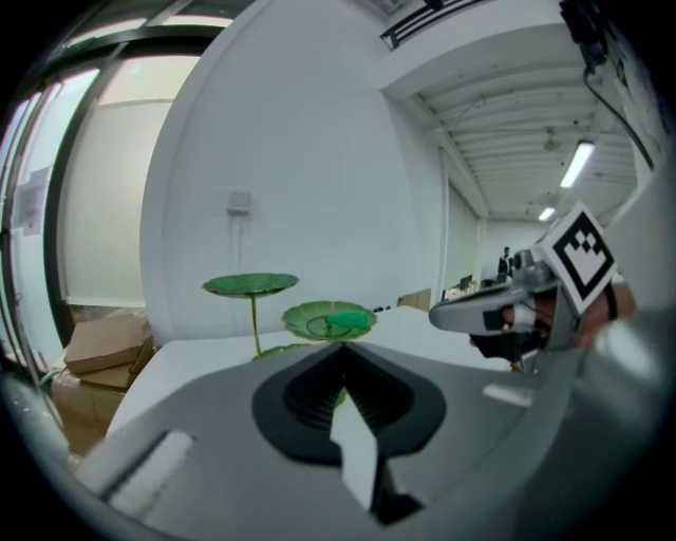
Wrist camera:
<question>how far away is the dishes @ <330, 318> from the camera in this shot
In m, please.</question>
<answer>0.338 metres</answer>
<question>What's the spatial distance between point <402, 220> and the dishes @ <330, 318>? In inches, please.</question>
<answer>42.3 inches</answer>
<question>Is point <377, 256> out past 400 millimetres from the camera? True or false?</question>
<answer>True</answer>
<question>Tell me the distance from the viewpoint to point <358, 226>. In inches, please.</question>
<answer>35.5 inches</answer>
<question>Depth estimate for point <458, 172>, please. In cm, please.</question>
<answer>211.2 centimetres</answer>
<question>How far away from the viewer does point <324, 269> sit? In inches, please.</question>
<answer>31.5 inches</answer>
